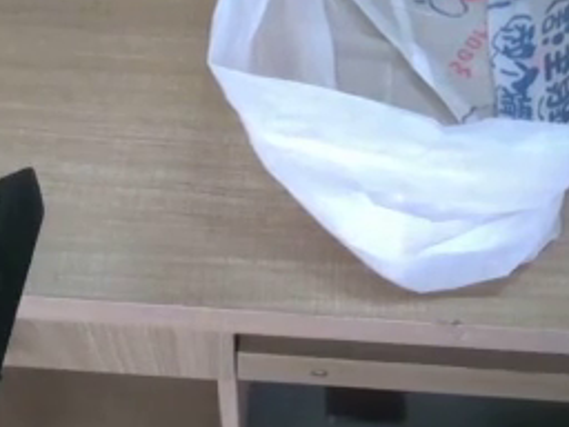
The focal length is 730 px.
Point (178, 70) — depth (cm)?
That's 46.4cm.
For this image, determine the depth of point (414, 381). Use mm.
About 490mm.
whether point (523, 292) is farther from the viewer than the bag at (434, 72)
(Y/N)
N
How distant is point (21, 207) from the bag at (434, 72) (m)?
Somewhere around 0.379m.
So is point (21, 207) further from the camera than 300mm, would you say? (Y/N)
N
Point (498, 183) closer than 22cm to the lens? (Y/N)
N
